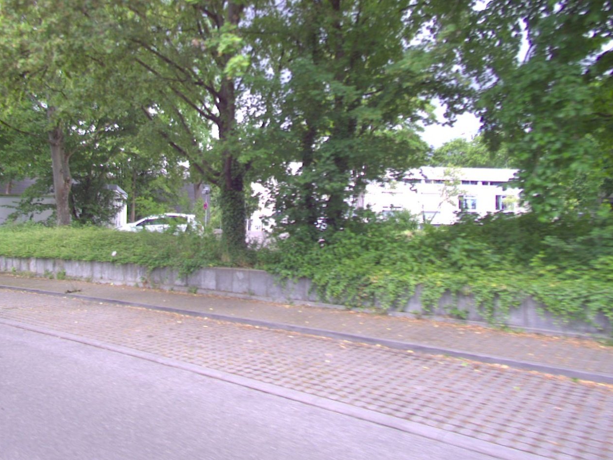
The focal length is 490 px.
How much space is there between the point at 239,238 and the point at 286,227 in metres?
2.28

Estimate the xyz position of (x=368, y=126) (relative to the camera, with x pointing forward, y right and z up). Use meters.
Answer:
(8.82, 1.07, 1.79)

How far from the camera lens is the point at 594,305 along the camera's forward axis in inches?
239

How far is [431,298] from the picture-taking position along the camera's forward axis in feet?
22.8

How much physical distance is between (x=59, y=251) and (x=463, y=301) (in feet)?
33.9

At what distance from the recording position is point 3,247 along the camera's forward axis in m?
13.7

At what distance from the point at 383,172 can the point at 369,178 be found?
24cm

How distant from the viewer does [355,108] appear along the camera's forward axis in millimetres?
8923

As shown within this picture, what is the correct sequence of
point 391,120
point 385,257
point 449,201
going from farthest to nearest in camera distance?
1. point 449,201
2. point 391,120
3. point 385,257

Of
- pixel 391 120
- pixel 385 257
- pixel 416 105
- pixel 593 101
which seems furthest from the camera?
pixel 416 105

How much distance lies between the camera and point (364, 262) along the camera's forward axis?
7.85 metres

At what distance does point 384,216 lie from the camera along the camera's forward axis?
26.8ft

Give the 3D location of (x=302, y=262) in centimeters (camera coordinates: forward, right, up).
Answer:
(834, -8, -53)

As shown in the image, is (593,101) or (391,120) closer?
(593,101)

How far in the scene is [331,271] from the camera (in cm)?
798

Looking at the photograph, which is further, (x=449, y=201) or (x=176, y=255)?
(x=449, y=201)

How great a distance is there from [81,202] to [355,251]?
1741 cm

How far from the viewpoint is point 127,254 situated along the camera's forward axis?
36.4 ft

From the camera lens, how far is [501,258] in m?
7.14

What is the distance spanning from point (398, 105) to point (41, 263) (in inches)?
390

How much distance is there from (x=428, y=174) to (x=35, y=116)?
16.7 metres

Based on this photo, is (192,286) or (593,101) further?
(192,286)

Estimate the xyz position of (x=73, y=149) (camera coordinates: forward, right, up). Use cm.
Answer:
(2032, -1024, 343)
